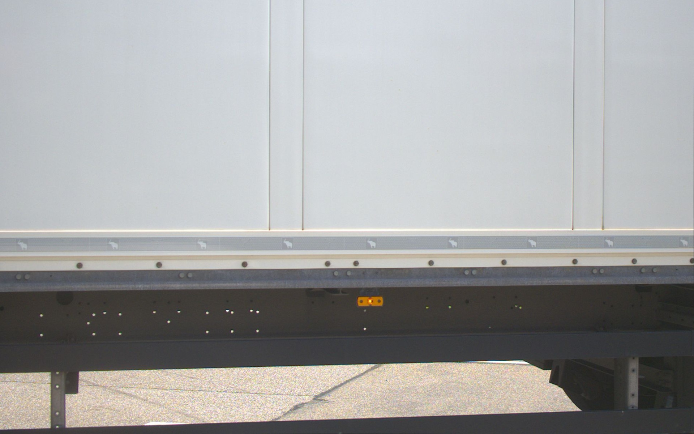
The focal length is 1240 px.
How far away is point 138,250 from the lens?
15.0 ft

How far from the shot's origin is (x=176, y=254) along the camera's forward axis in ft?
15.0

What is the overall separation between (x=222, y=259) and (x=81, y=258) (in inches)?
20.3

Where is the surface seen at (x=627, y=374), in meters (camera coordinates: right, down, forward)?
(1.48, 0.84, 6.51)

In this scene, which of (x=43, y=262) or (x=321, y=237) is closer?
(x=43, y=262)

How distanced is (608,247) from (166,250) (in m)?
1.74

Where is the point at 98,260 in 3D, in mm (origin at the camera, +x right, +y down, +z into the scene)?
(-901, 173, 4534)

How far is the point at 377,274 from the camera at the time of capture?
5049mm

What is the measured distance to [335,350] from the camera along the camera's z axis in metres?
7.19

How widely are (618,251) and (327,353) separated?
8.67 feet

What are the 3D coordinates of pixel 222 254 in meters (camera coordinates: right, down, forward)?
(-0.45, 0.15, 4.60)

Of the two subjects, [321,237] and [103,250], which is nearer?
[103,250]

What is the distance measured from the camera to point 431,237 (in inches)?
201

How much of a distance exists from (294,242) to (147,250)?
0.67 m

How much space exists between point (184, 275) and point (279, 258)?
1.57ft

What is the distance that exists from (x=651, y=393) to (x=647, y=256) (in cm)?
255

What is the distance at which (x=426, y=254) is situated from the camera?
473 centimetres

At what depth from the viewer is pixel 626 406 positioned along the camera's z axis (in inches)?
273

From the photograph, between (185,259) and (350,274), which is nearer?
(185,259)

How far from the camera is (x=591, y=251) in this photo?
486 centimetres

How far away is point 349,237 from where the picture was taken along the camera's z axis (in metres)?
5.01
